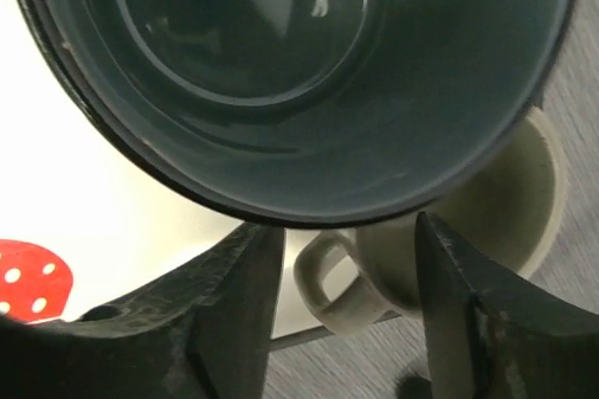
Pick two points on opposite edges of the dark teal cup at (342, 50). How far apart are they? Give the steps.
Physical size ~ 8.2 cm
Edge pixels: (42, 50), (556, 50)
Size in pixels = 556 - 42 = 514 px
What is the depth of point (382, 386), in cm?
21.8
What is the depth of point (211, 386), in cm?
7.3
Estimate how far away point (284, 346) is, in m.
0.193
